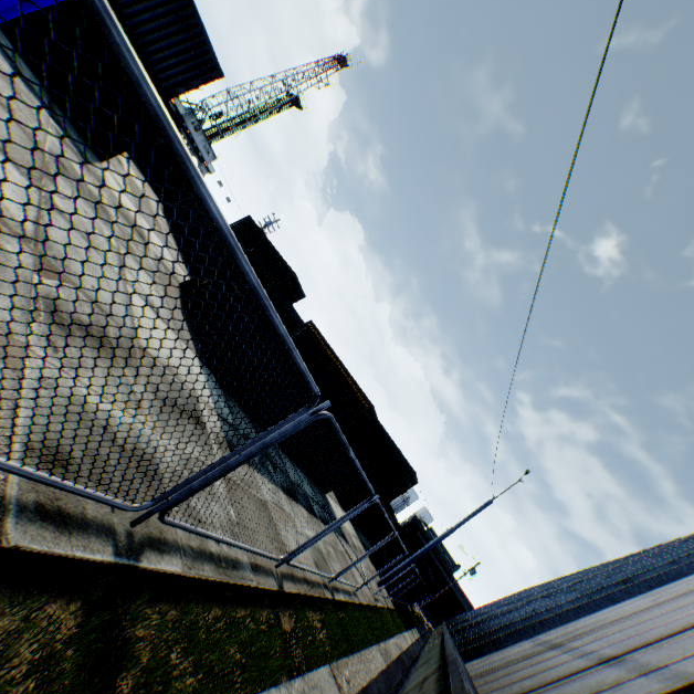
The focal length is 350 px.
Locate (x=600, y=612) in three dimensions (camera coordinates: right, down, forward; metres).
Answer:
(2.98, 3.12, 4.15)

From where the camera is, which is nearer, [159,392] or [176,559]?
[176,559]

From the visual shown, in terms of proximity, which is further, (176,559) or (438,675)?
(438,675)

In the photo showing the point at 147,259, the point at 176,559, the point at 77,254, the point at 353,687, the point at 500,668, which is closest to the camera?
the point at 500,668

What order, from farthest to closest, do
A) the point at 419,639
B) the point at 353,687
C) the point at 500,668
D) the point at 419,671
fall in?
the point at 419,639
the point at 419,671
the point at 353,687
the point at 500,668

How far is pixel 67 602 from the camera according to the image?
260cm

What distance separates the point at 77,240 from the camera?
6182 millimetres

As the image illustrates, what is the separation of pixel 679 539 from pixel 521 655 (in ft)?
40.7

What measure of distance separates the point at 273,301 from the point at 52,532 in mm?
9418

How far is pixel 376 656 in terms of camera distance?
735 centimetres

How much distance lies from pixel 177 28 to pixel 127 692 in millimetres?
20040

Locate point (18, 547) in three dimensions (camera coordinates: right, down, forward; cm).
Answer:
(-211, 129, 229)

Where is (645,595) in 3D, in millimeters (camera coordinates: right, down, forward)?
(3518, 2918, 4146)

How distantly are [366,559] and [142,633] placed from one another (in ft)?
65.9

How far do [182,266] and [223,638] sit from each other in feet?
51.9

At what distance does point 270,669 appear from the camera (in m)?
4.54

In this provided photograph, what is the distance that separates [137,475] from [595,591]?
7.00 metres

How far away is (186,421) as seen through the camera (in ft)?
20.4

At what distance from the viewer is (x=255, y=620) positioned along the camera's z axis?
4.89 metres

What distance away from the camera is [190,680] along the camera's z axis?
329 cm

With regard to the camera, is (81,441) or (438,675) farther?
(438,675)

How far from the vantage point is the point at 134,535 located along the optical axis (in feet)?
11.1

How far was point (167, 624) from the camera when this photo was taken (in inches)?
129
